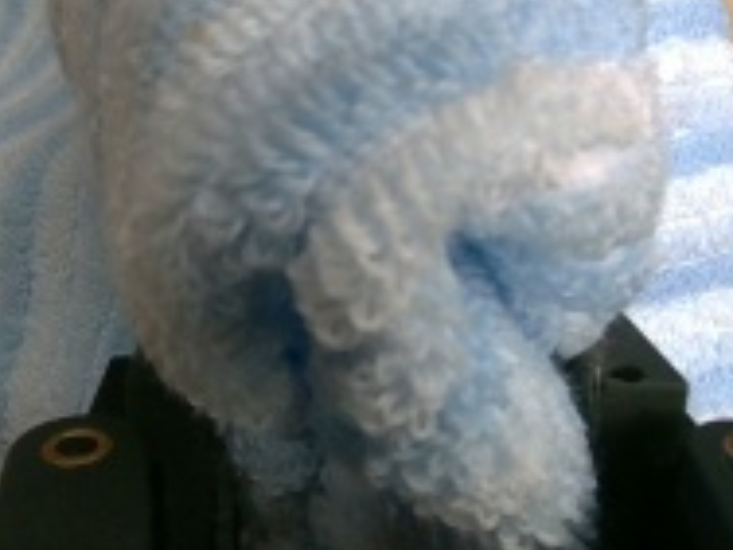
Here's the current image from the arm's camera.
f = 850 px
how far behind pixel (298, 544), depth-wise, is pixel (727, 271)?
A) 2.8 cm B) 4.8 cm
-> B
How far does the camera sit from pixel (91, 528)?
A) 3.8 cm B) 6.1 cm
-> B
Distance of pixel (430, 302) from the lens?
A) 10.4 cm B) 6.4 cm
-> B
Give the 3D distance separating pixel (727, 271) and pixel (267, 501).
A) 4.0 cm B) 2.0 cm C) 8.2 cm
-> C
What's the range from the camera to pixel (64, 423)?
A) 15.5 cm B) 7.4 cm
-> B
What distance is pixel (267, 501) from the camera at?
A) 13.7 cm B) 7.9 cm
-> B
Tell me the distance from the viewpoint to pixel (621, 434).
A) 1.9 cm B) 7.6 cm C) 3.8 cm
-> B
Pixel (621, 434) from pixel (91, 528), distance?
A) 2.4 cm B) 1.3 cm C) 4.5 cm D) 0.7 cm
-> C
